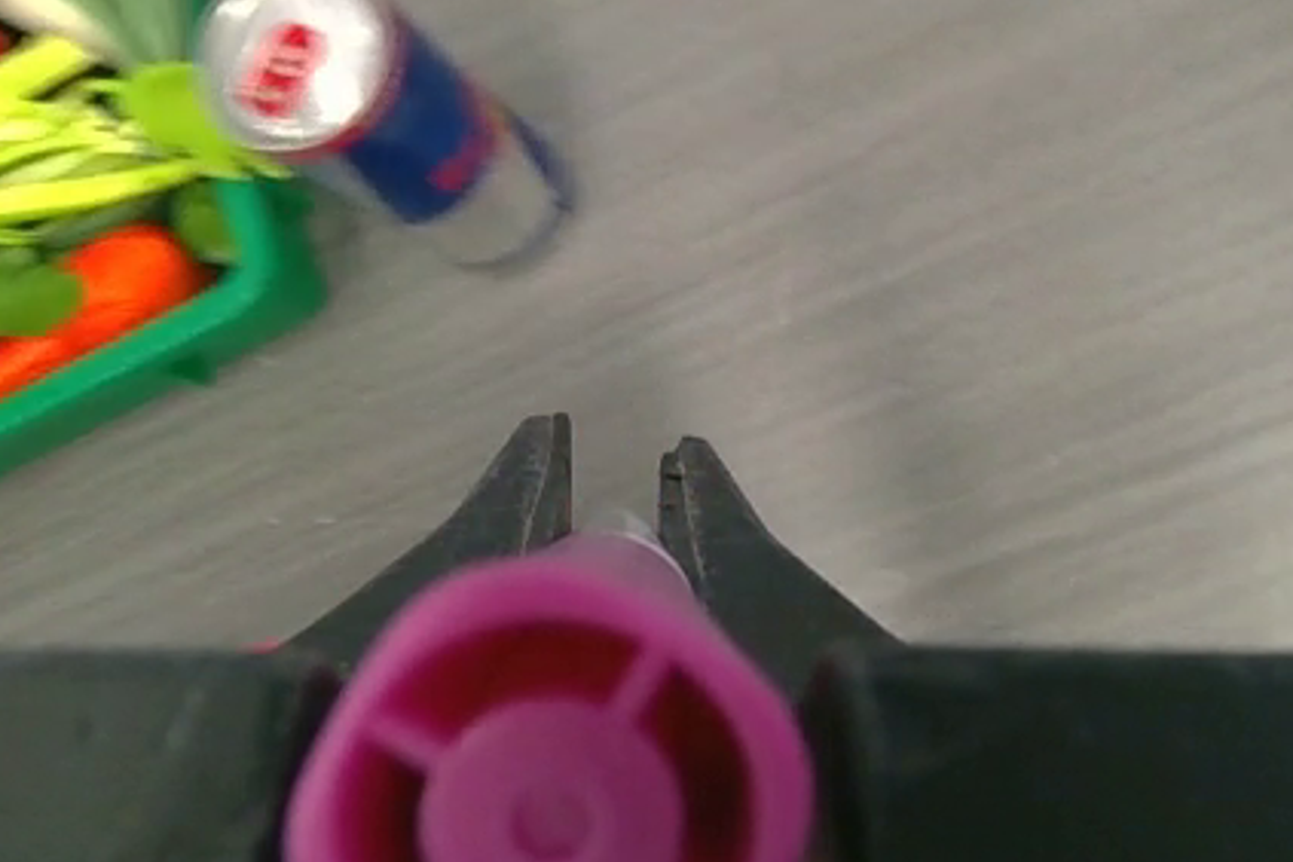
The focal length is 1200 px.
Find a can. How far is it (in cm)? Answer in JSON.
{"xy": [322, 81], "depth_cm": 29.2}
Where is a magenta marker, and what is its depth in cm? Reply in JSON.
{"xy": [548, 814], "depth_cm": 4.6}
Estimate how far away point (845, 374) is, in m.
0.373
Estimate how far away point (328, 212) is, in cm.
44.0
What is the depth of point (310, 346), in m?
0.431
